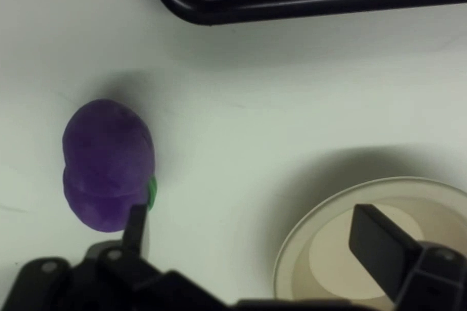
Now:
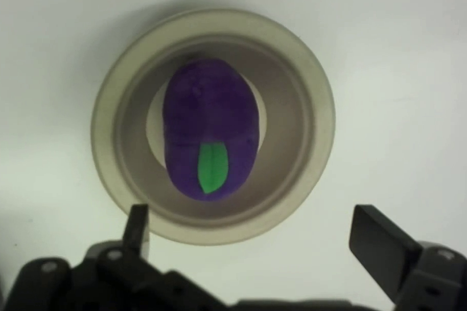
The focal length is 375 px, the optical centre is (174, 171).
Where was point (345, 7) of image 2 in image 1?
out of view
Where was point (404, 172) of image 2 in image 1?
out of view
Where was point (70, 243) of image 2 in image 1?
out of view
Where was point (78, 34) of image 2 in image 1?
[280, 159]
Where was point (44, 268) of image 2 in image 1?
on the gripper
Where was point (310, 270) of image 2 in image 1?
out of view
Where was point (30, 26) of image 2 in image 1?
[242, 144]
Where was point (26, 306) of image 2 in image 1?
on the gripper
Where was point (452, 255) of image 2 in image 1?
on the gripper
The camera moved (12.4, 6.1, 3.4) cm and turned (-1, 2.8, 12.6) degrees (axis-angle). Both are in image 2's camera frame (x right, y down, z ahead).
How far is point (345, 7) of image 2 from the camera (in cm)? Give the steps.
Same point in image 1: out of view, so can't triangulate
Depth ≈ 25.2 cm
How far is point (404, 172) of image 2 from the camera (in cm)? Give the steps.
Same point in image 1: out of view, so can't triangulate
Depth ≈ 30.1 cm
